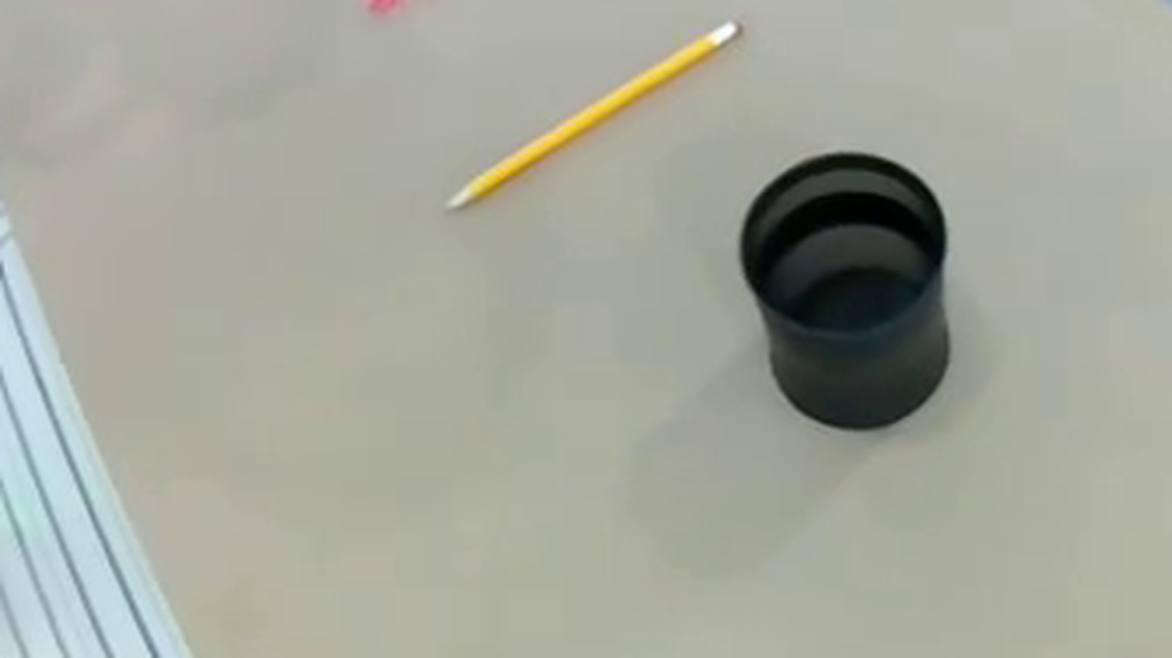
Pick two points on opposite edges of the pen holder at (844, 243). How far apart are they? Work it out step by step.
True size ≈ 12.0 cm
Edge pixels: (843, 155), (843, 428)
Apparent size = 428 - 155 = 273 px
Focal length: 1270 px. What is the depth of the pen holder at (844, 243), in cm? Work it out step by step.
Distance from the camera = focal length · true size / apparent size = 1270 · 12.0 / 273 = 55.8 cm
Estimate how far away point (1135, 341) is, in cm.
55.9
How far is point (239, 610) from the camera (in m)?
0.589
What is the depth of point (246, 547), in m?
0.601
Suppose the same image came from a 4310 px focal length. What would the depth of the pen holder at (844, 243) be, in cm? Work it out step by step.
Distance from the camera = focal length · true size / apparent size = 4310 · 12.0 / 273 = 189.5 cm
